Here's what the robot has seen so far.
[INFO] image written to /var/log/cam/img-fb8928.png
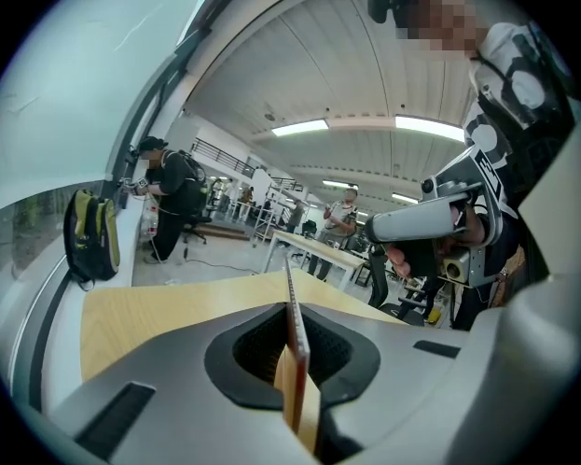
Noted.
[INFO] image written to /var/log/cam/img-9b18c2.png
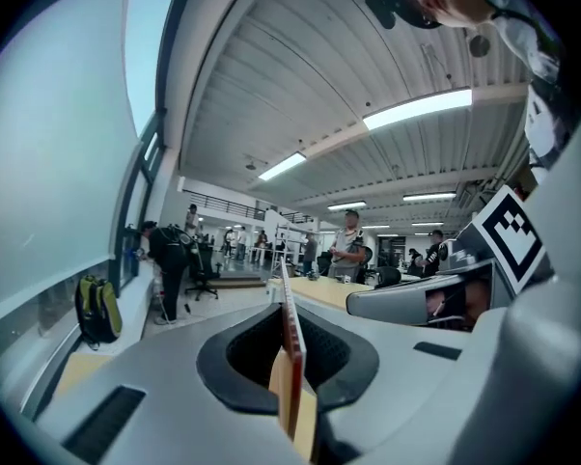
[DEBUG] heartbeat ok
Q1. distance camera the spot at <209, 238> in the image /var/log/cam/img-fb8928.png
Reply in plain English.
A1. Approximately 2.61 m.

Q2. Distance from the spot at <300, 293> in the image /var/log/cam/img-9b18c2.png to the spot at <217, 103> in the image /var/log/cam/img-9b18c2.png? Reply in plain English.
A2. Around 2.43 m.

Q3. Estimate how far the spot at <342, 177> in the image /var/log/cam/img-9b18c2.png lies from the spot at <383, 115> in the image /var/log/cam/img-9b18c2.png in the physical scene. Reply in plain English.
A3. approx 2.01 m

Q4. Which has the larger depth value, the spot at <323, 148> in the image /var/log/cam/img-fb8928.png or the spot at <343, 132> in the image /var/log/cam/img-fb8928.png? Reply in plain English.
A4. The spot at <323, 148> in the image /var/log/cam/img-fb8928.png sits farther back.

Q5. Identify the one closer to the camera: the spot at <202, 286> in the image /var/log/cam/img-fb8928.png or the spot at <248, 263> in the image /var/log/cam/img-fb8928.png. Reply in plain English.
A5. Going with the spot at <202, 286> in the image /var/log/cam/img-fb8928.png.

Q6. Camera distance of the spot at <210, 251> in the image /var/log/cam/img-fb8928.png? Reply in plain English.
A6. Depth: 2.07 m.

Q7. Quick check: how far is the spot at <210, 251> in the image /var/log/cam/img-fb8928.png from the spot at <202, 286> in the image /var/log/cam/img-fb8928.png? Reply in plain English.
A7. Roughly 2.15 m.

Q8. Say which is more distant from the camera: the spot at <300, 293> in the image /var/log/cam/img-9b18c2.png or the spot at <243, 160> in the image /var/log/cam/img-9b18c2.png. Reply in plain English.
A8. The spot at <243, 160> in the image /var/log/cam/img-9b18c2.png is the more distant one.

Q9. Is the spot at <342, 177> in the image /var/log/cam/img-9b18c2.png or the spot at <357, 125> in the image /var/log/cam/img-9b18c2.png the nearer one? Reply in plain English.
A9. The spot at <357, 125> in the image /var/log/cam/img-9b18c2.png, by the look of it.

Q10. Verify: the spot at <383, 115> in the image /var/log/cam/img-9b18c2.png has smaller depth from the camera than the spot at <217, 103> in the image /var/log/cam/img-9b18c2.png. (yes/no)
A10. yes

